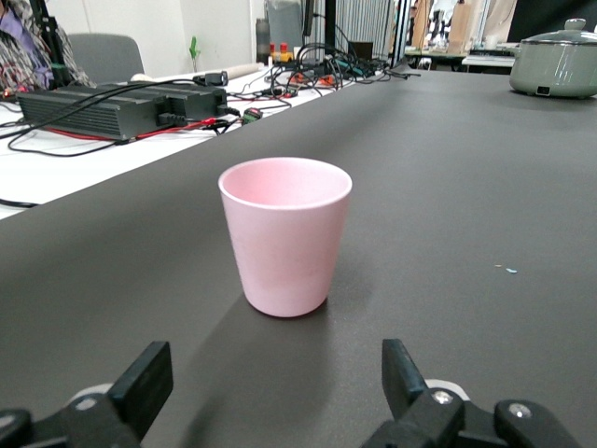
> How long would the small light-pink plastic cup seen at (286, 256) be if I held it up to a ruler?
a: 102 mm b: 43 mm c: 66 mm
a
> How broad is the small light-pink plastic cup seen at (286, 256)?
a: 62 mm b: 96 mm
a
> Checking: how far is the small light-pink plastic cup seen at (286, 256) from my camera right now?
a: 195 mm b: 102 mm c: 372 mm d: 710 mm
a
